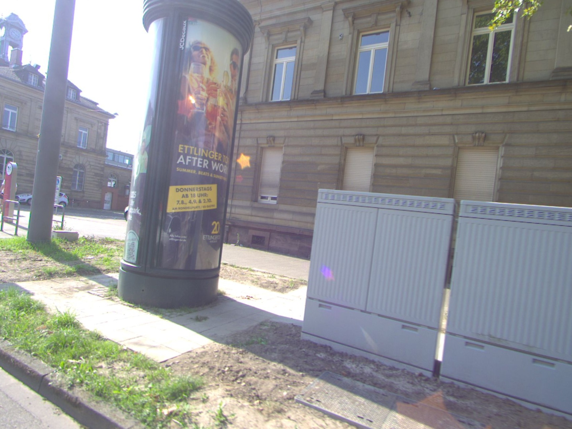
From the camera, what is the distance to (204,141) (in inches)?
198

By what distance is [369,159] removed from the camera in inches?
474

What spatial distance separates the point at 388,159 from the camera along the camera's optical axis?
1140cm

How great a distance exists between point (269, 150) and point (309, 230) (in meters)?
3.63

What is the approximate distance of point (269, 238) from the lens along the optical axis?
13.2m

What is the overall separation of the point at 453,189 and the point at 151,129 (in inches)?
347

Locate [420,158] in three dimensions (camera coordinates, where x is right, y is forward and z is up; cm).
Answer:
(408, 1097, 162)

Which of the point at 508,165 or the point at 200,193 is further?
the point at 508,165

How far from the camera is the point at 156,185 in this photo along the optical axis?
15.9 ft

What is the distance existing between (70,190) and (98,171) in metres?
3.68

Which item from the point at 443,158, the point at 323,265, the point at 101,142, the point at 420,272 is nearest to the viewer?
the point at 420,272

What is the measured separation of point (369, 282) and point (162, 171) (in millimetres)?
3078

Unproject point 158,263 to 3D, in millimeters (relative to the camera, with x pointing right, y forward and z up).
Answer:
(-1771, 4825, -659)

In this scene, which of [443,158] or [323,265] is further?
[443,158]

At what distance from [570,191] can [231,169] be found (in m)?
8.77

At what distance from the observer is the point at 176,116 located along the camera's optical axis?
4.88 meters

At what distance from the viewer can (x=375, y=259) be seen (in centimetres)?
374

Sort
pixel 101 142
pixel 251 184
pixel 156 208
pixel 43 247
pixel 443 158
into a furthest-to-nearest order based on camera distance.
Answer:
1. pixel 101 142
2. pixel 251 184
3. pixel 443 158
4. pixel 43 247
5. pixel 156 208

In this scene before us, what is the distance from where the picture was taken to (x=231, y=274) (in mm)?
7696

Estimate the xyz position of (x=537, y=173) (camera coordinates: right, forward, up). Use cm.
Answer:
(656, 956, 103)

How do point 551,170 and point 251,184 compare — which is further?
point 251,184

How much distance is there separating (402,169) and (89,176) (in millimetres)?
36337

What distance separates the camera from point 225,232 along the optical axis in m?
5.78
